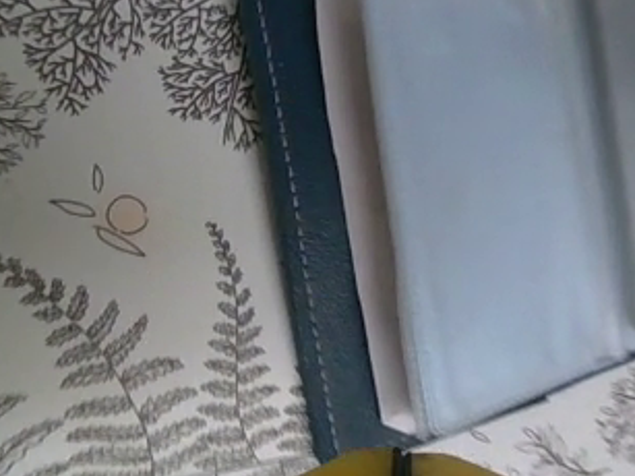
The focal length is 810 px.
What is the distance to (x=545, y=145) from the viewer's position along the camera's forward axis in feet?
0.589

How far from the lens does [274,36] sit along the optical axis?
157 millimetres

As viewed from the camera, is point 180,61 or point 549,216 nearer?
point 180,61

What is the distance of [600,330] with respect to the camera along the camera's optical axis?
18.6cm

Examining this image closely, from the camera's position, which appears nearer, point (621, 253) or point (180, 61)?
point (180, 61)

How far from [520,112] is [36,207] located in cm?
10.2

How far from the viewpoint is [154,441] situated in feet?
0.507

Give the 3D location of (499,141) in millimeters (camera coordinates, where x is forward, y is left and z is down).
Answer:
(174, -40, -21)

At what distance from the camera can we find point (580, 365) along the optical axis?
18.4 centimetres

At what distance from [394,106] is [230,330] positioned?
0.055 meters

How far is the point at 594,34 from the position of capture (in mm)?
188

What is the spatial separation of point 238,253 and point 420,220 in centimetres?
3.8

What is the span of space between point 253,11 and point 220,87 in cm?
1.6

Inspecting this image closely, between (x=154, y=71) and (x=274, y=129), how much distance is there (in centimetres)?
2.5

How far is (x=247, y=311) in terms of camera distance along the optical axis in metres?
0.162

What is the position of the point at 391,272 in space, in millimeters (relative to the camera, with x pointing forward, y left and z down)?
(166, -16, 7)

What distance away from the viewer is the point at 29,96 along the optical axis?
145mm

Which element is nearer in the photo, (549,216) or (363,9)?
(363,9)

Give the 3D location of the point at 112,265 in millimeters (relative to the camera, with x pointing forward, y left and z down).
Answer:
(151, 37, 5)

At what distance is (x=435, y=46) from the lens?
0.542ft
